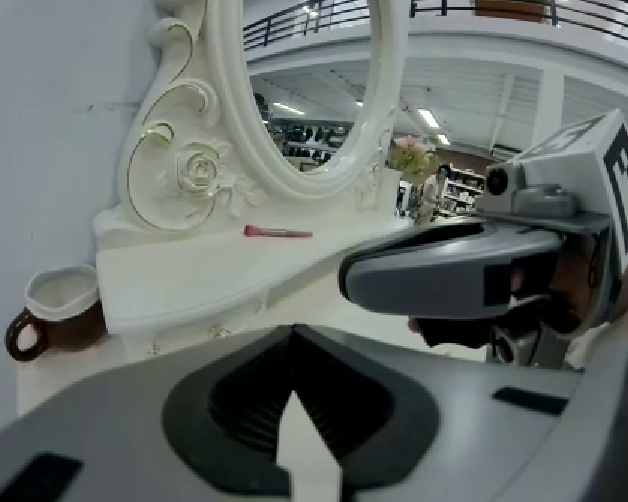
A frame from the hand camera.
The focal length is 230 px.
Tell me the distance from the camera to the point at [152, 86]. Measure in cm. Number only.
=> 17.3
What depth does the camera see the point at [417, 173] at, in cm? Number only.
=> 72.4
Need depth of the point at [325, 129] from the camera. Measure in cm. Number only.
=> 329.6
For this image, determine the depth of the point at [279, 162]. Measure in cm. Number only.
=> 33.1
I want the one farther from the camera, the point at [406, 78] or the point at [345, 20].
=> point at [406, 78]
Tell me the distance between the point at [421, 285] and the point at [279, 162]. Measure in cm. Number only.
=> 30.0
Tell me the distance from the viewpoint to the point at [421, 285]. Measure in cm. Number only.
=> 9.2
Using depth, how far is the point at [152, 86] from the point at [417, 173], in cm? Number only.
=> 77.6
